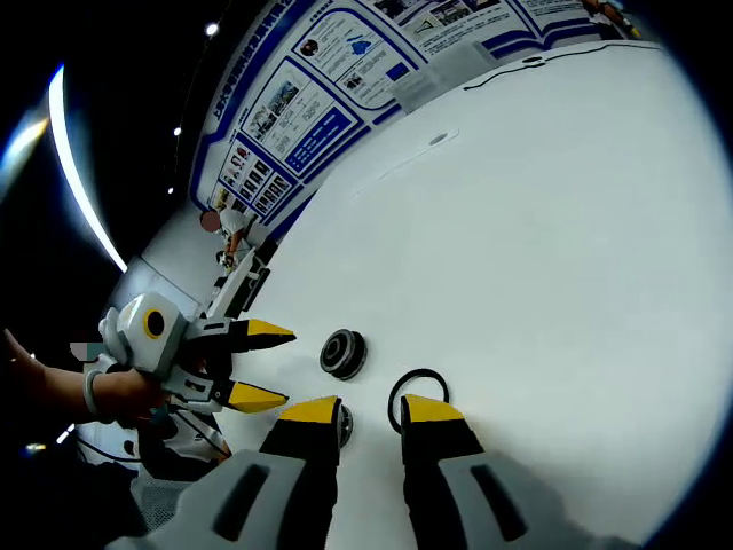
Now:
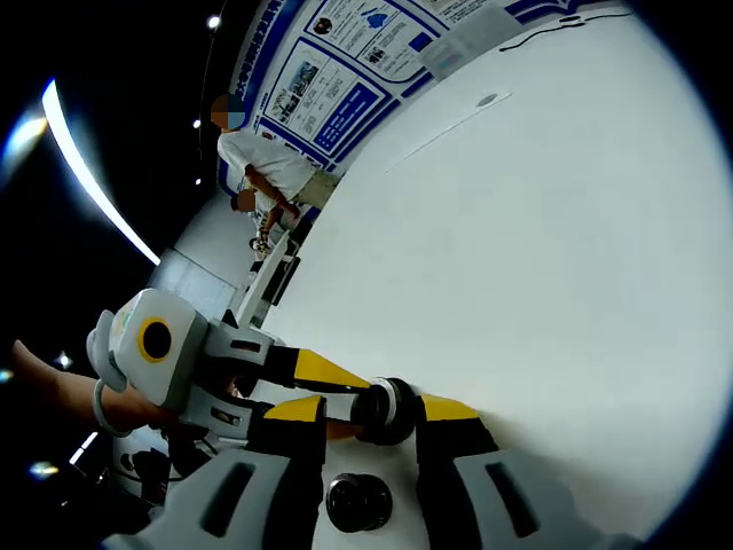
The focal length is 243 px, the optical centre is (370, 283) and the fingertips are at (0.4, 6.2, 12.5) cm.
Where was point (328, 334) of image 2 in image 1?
[303, 335]
